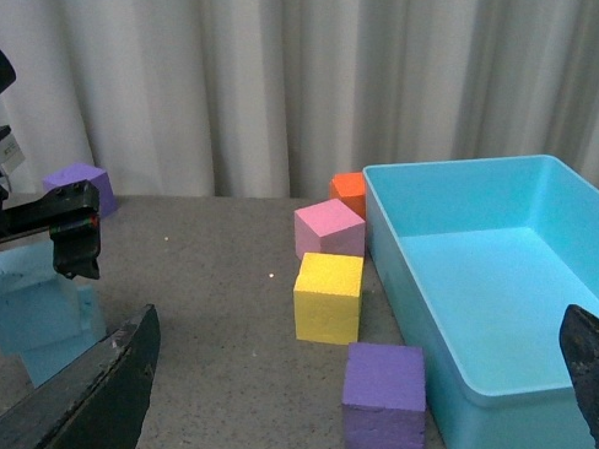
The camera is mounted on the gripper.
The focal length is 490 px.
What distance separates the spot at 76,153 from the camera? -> Maybe 679 millimeters.
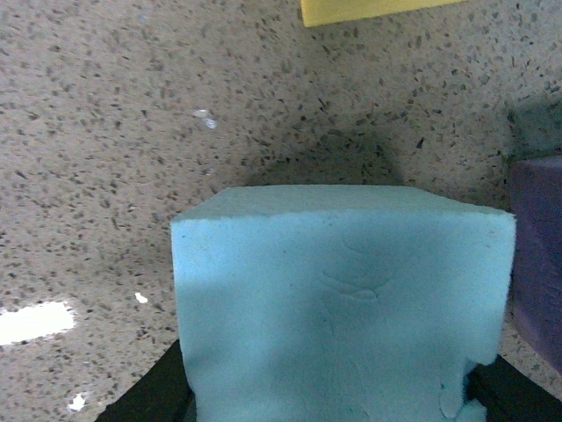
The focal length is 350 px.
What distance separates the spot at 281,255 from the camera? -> Maybe 62 millimeters.
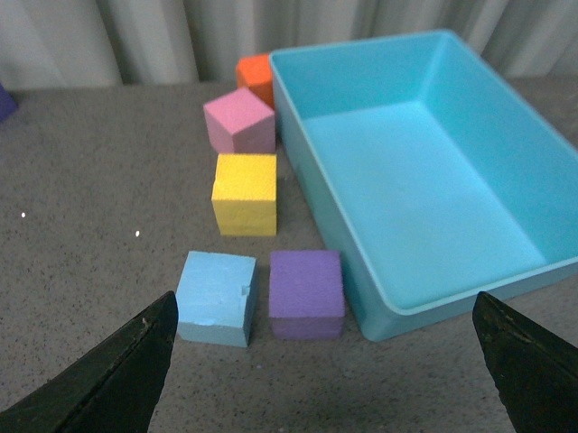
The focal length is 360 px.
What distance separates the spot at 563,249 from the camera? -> Maybe 346 millimeters.
